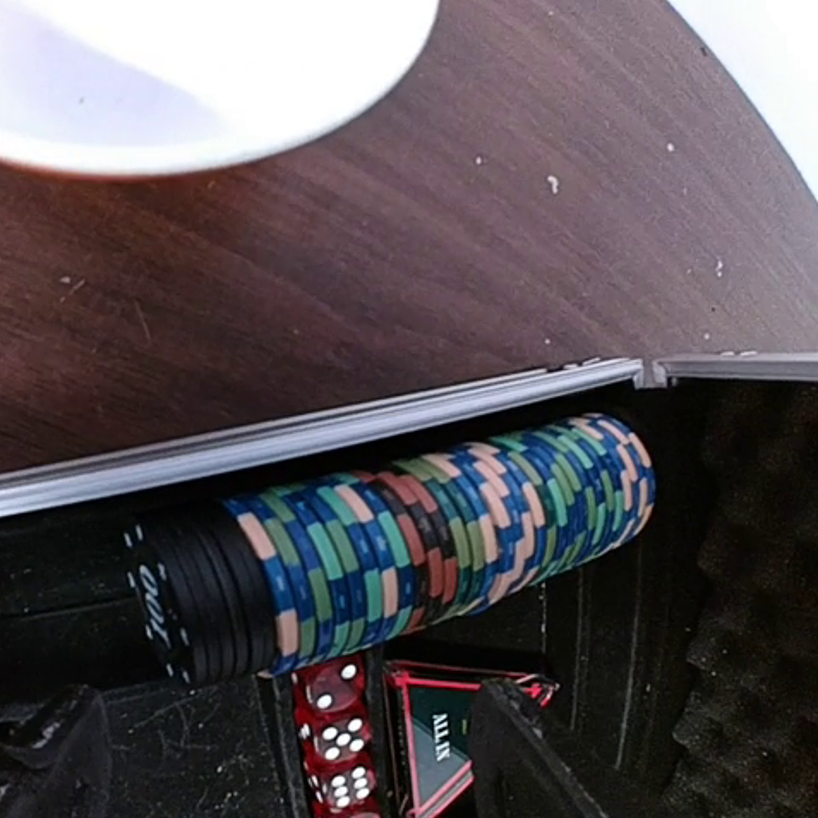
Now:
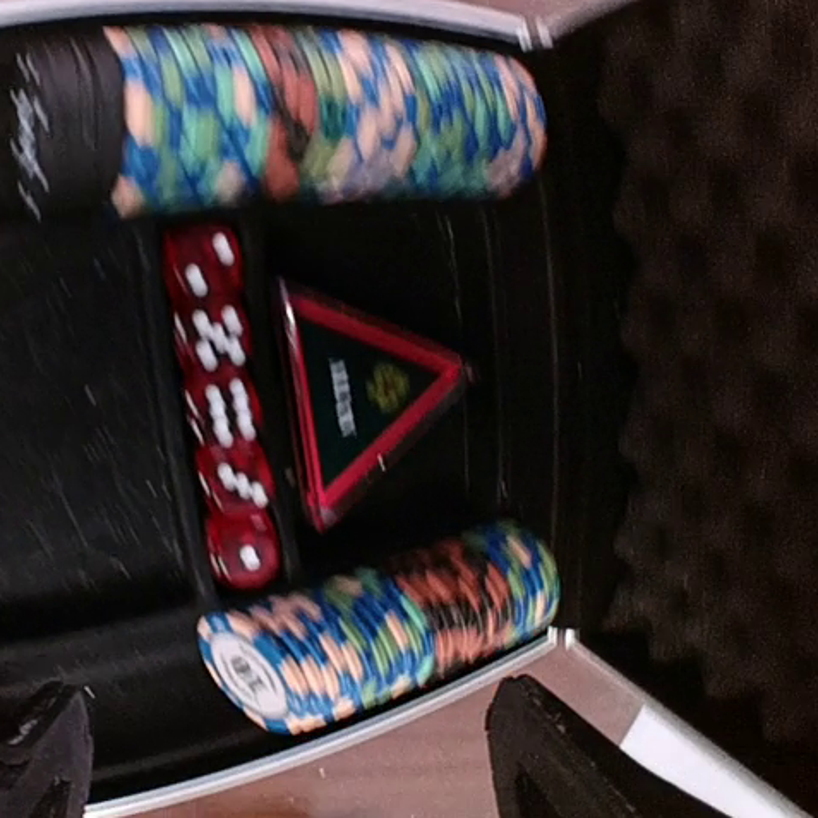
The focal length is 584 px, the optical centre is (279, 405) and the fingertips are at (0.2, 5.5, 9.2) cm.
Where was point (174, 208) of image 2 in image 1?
[310, 663]
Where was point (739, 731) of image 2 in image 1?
out of view
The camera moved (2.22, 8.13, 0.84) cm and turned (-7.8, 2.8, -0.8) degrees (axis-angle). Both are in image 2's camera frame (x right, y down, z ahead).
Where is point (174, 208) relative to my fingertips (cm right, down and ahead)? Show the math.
In image 1: (310, 663)
Lens distortion: large, but it mostly cancels out here
Without the rotation = (310, 663) rotated by (7.8, -2.8, 0.8) degrees = (278, 573)
Shift in y = 573 - 208 = 365 px
Pixels from centre = 573 - 405 = 168 px
Depth = (focal length * move down - pixels from centre * move ahead) / shift = (584 * 8.13 - 168 * 0.84) / 365 = (4747.92 - 141.12) / 365 = 4606.8 / 365 = 12.6 cm
Right of the camera: about -2.4 cm
Down from the camera: about -4.5 cm
From the fingertips = (right, down, depth) - fingertips = (-2.4, -4.5, 12.6) - (0.2, 5.5, 9.2) = (-2.6, -10.0, 3.4) cm
Between the fingers? no
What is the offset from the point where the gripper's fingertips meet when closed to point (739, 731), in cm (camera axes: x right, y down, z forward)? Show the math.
In image 1: out of view, so can't triangulate
Depth: about 10.8 cm
Right of the camera: about 12.7 cm
Down from the camera: about 9.0 cm
From the fingertips = (right, down, depth) - fingertips = (12.7, 9.0, 10.8) - (0.2, 5.5, 9.2) = (12.5, 3.5, 1.6) cm
Between the fingers? no
